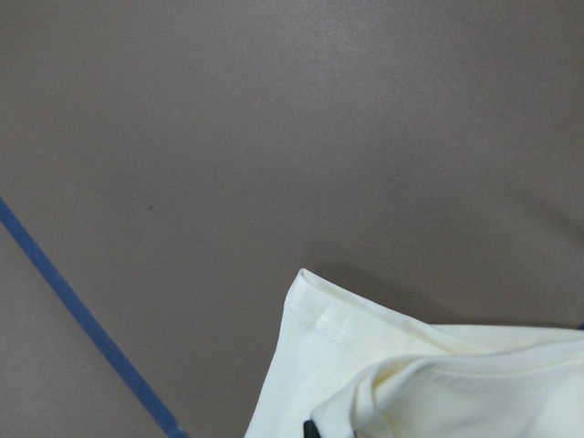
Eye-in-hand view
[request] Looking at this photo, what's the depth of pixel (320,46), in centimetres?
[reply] Approximately 21.0 centimetres.
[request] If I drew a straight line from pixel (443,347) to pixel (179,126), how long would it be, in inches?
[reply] About 6.8 inches apart.
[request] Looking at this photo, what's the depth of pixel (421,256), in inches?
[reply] About 7.5 inches from the camera.
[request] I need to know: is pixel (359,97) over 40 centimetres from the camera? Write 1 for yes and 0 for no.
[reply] 0
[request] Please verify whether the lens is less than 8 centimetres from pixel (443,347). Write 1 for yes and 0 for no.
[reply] 0
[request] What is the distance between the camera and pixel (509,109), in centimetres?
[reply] It's roughly 18.2 centimetres from the lens.
